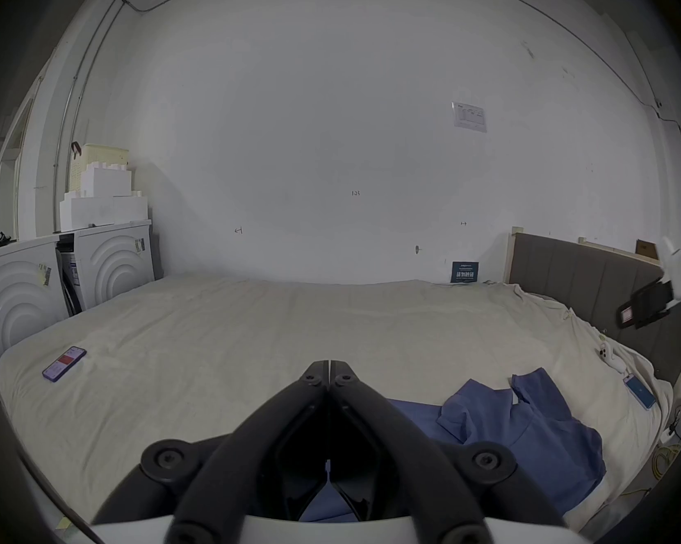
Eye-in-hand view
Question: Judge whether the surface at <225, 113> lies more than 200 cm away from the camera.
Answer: no

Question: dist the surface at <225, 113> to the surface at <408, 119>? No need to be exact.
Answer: 103 cm

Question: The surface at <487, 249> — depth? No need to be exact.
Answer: 118 cm

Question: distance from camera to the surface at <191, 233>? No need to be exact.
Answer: 120 cm

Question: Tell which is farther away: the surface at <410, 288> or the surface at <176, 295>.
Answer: the surface at <410, 288>

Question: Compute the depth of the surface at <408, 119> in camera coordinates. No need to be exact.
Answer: 102 cm

